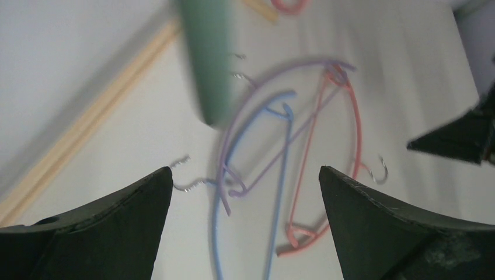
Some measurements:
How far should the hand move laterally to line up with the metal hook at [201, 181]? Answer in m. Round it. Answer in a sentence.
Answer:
Compared with the fingertips, the metal hook at [201, 181] sits off to the side by 0.08 m to the left.
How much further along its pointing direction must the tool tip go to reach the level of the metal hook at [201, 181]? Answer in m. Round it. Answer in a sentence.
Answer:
The fingertips would draw even with the metal hook at [201, 181] after a forward move of 0.13 m.
